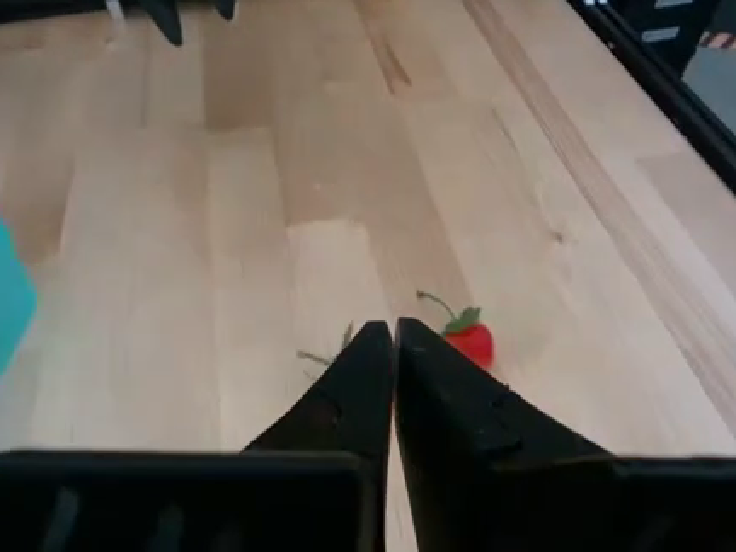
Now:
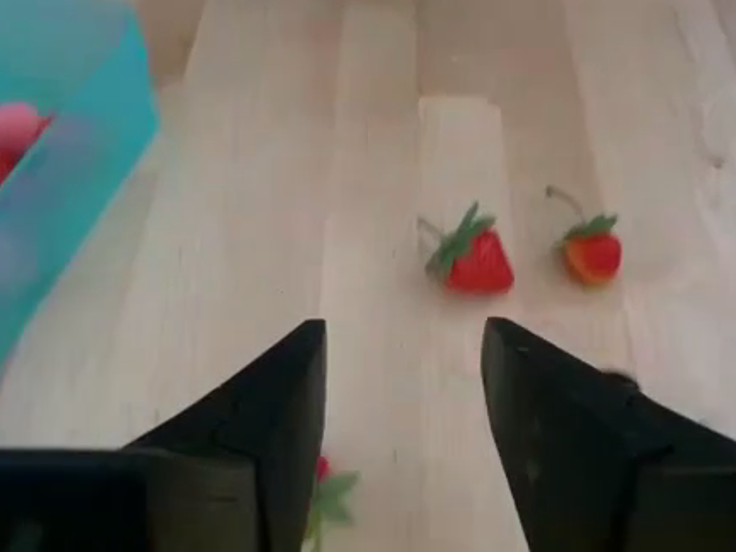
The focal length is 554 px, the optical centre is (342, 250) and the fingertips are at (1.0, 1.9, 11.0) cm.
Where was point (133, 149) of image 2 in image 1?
[13, 331]
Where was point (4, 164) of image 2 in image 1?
out of view
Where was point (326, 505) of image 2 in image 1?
out of view
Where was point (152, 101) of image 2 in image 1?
[28, 278]
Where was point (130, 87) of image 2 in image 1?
out of view
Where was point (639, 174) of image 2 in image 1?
[495, 262]
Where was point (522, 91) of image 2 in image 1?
[381, 204]
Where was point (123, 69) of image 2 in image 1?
out of view
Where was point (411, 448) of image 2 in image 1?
out of view
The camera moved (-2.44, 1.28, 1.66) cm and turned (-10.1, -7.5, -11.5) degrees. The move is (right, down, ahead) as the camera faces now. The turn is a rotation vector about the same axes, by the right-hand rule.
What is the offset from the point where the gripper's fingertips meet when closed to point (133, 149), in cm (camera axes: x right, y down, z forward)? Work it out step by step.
Same point in image 1: (13, 331)
Lens distortion: small, but the shift is too small to rely on once the turn is undone
Estimated depth ≈ 30.1 cm
Right of the camera = (x - centre x) · depth / focal length = (133 - 342) · 30.1 / 554 = -11.4 cm
Down from the camera = (y - centre y) · depth / focal length = (149 - 250) · 30.1 / 554 = -5.5 cm
Offset = (right, down, depth) - fingertips = (-11.4, -5.5, 30.1) - (1.0, 1.9, 11.0) = (-12.4, -7.4, 19.1) cm
Is that point where the fingertips would close? no
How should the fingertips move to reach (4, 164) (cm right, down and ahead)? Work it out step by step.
Same point in image 1: out of view, so can't triangulate
Estimated depth ≈ 28.0 cm
Right of the camera ≈ -17.3 cm
Down from the camera ≈ -4.4 cm
Offset = (right, down, depth) - fingertips = (-17.3, -4.4, 28.0) - (1.0, 1.9, 11.0) = (-18.3, -6.3, 17.0) cm
Is that point where the fingertips would close? no
